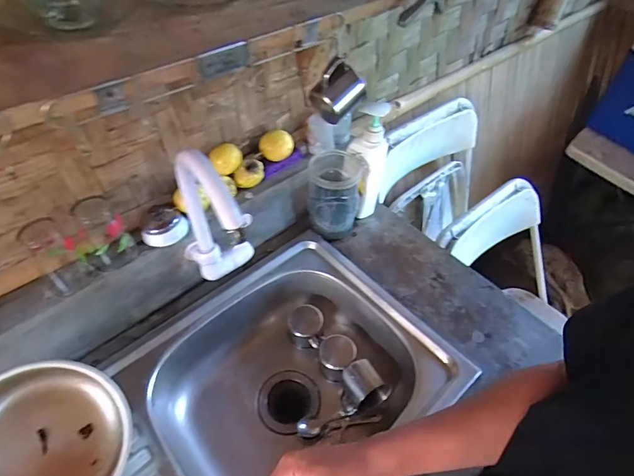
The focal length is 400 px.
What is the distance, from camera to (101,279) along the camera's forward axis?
1.959 feet

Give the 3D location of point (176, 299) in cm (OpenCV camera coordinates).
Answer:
(-25.3, 11.1, 72.7)

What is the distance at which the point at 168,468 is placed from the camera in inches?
21.05

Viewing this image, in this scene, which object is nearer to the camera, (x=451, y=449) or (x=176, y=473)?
(x=451, y=449)

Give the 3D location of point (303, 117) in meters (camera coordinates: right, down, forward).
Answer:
(-0.027, -0.230, 0.771)

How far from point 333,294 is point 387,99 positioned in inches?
19.39

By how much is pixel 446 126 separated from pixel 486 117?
1.528ft

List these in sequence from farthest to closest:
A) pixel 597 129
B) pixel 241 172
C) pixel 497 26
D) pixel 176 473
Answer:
pixel 597 129 → pixel 497 26 → pixel 241 172 → pixel 176 473

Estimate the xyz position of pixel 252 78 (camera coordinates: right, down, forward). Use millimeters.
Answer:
(-113, -279, 706)

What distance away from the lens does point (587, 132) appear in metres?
1.480

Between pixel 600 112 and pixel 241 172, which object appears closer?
pixel 241 172

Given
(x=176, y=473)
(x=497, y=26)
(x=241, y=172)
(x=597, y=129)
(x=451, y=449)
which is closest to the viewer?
(x=451, y=449)

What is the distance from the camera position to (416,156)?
1.044m

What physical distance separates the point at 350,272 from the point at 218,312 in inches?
9.80

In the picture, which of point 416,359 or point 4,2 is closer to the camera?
point 4,2

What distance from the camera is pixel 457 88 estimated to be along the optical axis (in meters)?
1.112

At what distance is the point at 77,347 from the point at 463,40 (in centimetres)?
113.8

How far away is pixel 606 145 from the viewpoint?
1441mm

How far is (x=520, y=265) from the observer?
164.7 centimetres

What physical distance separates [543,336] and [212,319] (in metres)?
0.566

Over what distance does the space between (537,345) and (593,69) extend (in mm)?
1561

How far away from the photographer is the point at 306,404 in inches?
28.69

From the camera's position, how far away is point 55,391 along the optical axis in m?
0.534
